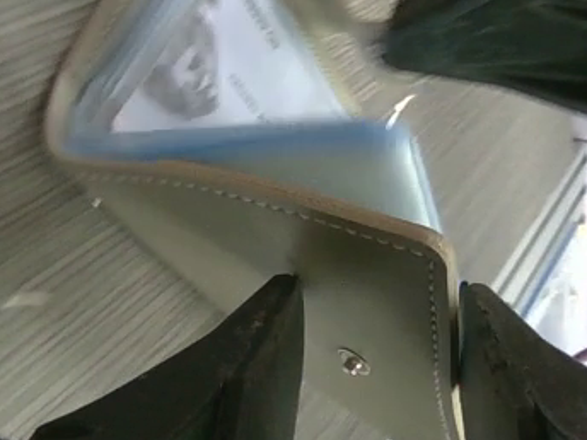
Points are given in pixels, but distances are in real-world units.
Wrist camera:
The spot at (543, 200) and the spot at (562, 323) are 15.3cm apart.
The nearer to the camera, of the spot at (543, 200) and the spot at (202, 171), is the spot at (202, 171).
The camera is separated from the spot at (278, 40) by 20.6cm.
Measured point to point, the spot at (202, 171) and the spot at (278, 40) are 8.3cm apart.
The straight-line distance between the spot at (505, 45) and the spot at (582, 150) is 46.3cm.
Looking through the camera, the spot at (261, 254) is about 14.3cm away.
